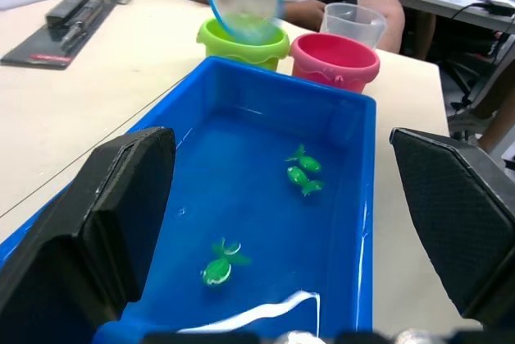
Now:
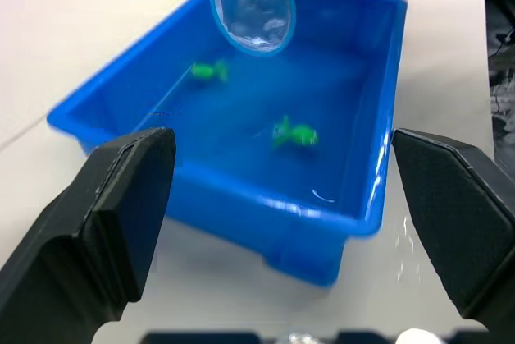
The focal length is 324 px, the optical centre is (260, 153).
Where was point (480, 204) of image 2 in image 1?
on the gripper
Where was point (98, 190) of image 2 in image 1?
on the gripper
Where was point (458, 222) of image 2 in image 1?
on the gripper
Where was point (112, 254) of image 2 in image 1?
on the gripper
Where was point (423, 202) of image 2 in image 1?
on the gripper
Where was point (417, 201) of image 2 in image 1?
on the gripper
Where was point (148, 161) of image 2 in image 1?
on the gripper
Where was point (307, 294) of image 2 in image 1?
out of view
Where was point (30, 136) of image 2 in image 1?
out of view
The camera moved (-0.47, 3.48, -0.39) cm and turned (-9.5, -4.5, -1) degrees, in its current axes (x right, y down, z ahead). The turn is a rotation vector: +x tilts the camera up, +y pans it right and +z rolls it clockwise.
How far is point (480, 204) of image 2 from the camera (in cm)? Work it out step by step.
Match in image 1: it moves with the camera, so can't triangulate
Depth ≈ 6.2 cm
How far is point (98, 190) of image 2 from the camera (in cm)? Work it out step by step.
Match in image 1: it moves with the camera, so can't triangulate
Depth ≈ 6.0 cm
